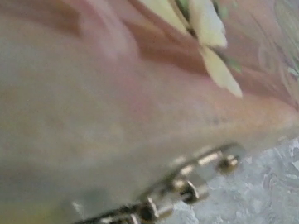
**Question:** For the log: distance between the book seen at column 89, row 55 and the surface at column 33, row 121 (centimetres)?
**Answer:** Looks like 1.5 centimetres.

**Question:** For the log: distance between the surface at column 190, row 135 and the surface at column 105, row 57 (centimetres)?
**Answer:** Looks like 2.1 centimetres.

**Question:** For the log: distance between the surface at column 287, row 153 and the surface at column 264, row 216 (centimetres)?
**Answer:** Looks like 10.6 centimetres.

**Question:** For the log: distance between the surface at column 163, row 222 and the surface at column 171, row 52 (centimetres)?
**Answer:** Looks like 10.1 centimetres.

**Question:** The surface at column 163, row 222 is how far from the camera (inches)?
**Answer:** It's roughly 5.8 inches from the lens.

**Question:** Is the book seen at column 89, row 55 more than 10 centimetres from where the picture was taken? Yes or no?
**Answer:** no

